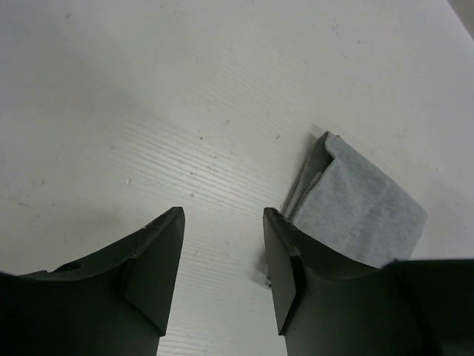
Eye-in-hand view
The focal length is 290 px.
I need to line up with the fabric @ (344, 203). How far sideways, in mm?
right 124 mm
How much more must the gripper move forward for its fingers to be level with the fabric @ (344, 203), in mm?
93 mm
